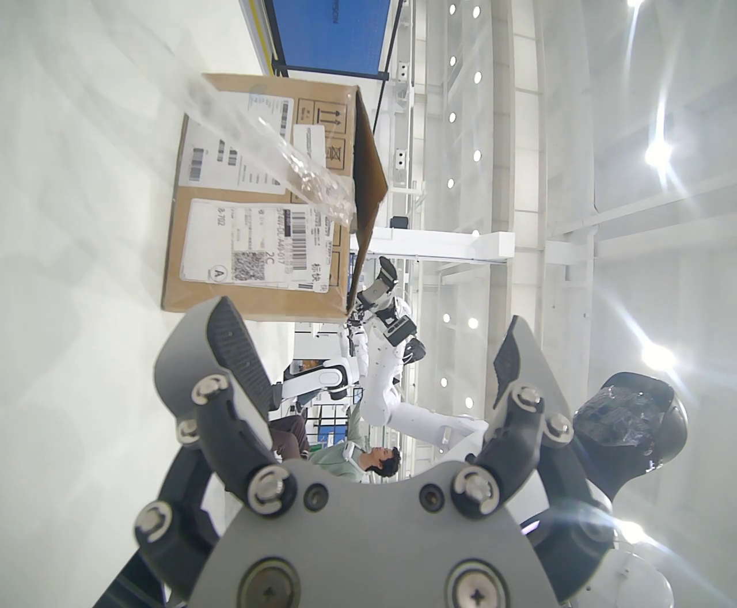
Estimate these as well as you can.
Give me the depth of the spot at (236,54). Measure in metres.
around 0.344 m
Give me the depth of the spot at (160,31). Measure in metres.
around 0.200 m
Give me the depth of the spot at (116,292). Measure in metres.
around 0.184 m
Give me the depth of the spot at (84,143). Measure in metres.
around 0.150 m
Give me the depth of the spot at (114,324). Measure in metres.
around 0.183 m
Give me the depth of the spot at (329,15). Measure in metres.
around 2.028 m
